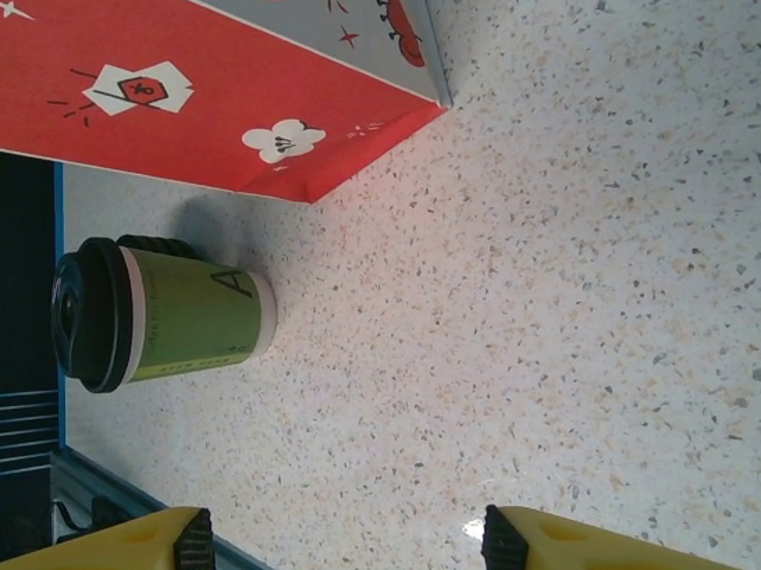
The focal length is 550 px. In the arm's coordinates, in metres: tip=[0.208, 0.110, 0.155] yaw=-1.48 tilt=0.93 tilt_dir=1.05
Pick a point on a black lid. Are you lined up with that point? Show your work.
Black lid: at (91, 288)
Where the gripper would land if it went straight down: (655, 429)
Error right in the picture ~ -0.226 m
Error up in the picture ~ 0.062 m
Picture right, in the arm's axes = (cos(yaw), sin(yaw)) = (cos(-1.48), sin(-1.48)) = (0.091, -0.996)
Picture up, in the arm's axes = (-sin(yaw), cos(yaw)) = (0.996, 0.091)
Move = error right * picture right + error up * picture up = -0.226 * (0.091, -0.996) + 0.062 * (0.996, 0.091) = (0.041, 0.231) m
New position = tip + move = (0.208, 0.110) + (0.041, 0.231) = (0.249, 0.341) m
Length of the move = sqrt(0.041**2 + 0.231**2) = 0.235 m
Lined up (within 0.02 m)? 0.235 >= 0.02, so no
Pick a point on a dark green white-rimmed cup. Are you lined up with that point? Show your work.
Dark green white-rimmed cup: at (143, 310)
Where the gripper would land if it went straight down: (655, 429)
Error right in the picture ~ -0.216 m
Error up in the picture ~ 0.050 m
Picture right, in the arm's axes = (cos(yaw), sin(yaw)) = (cos(-1.48), sin(-1.48)) = (0.091, -0.996)
Picture up, in the arm's axes = (-sin(yaw), cos(yaw)) = (0.996, 0.091)
Move = error right * picture right + error up * picture up = -0.216 * (0.091, -0.996) + 0.050 * (0.996, 0.091) = (0.030, 0.220) m
New position = tip + move = (0.208, 0.110) + (0.030, 0.220) = (0.238, 0.330) m
Length of the move = sqrt(0.030**2 + 0.220**2) = 0.222 m
Lined up (within 0.02 m)? 0.222 >= 0.02, so no
